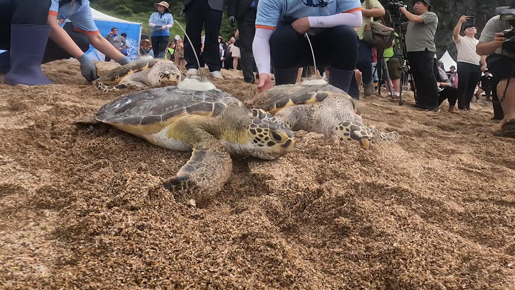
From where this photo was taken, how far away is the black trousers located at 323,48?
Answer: 237.9 centimeters.
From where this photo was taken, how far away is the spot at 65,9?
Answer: 270.8 centimeters.
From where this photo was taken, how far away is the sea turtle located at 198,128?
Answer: 154.0 centimeters.
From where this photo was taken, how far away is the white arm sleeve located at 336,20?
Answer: 221.5 centimeters.
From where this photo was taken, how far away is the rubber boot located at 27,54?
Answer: 233.7 centimeters.
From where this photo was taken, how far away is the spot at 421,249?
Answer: 113.2 centimeters.
